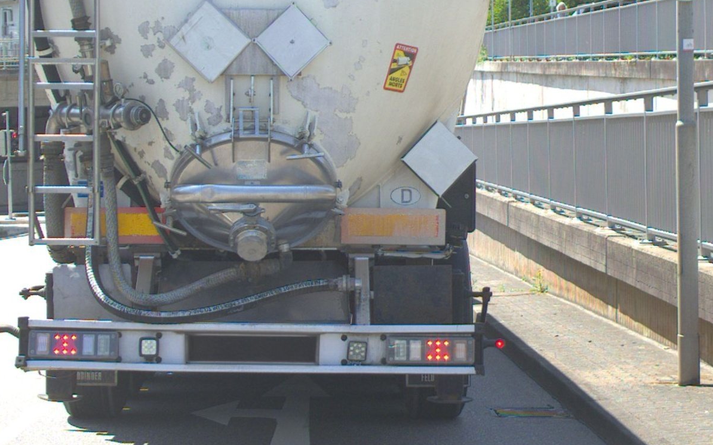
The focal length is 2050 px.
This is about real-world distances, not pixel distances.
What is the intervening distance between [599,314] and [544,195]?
22.5ft

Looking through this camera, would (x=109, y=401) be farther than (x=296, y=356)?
Yes

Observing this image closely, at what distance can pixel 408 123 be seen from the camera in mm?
10543

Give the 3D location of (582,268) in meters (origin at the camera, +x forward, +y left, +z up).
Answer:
(22.95, -2.54, -0.52)

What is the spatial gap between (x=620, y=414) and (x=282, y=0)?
3841 millimetres

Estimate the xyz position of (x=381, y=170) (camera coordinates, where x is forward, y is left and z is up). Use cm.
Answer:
(1059, -13, 27)

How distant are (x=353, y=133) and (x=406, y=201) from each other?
0.79 metres

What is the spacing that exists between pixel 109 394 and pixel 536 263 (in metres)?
16.5

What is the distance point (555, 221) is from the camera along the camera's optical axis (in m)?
24.9

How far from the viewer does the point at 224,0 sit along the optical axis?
10108mm

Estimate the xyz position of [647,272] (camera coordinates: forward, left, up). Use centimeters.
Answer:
(1749, -249, -42)

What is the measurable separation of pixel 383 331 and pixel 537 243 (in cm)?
1774

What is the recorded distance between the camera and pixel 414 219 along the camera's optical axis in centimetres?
1078

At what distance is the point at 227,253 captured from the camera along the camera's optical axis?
423 inches

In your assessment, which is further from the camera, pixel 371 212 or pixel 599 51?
pixel 599 51

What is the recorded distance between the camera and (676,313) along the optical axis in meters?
16.5

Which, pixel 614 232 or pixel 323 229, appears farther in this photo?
pixel 614 232

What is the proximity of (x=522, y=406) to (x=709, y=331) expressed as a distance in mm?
1908

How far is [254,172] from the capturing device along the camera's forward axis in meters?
10.1

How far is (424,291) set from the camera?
34.2 ft

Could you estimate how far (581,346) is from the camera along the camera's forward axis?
16919 mm

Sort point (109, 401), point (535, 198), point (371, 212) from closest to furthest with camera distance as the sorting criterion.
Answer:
point (371, 212) < point (109, 401) < point (535, 198)

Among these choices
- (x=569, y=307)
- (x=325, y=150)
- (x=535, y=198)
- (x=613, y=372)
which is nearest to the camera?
(x=325, y=150)
